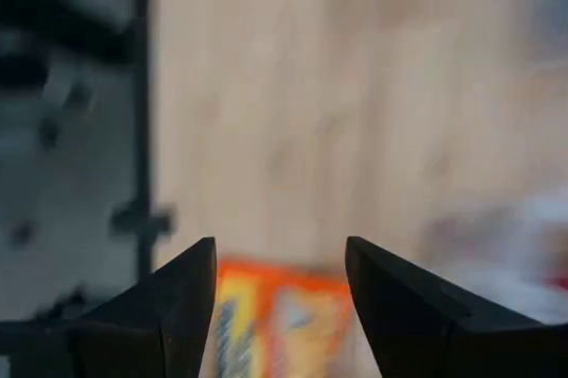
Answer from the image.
Operator: Relative to the claw's center line in the wrist camera, how far up or down is the orange Maruchan packet at (282, 305)?
A) 15.5 centimetres down
B) 15.5 centimetres up
Robot: A
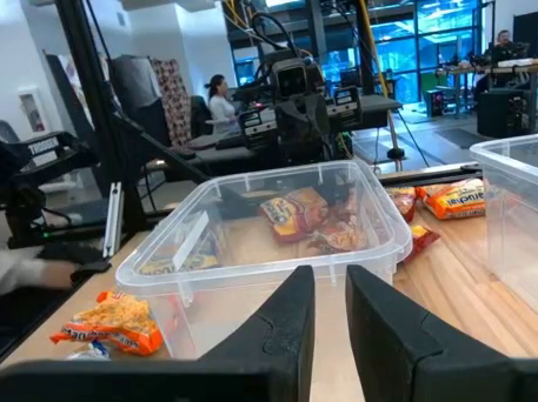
Operator: Relative to the claw's center line in the wrist camera, how far up or down is the orange-yellow Maruchan packet at (115, 322)?
A) 18.9 centimetres up
B) 18.9 centimetres down
Robot: B
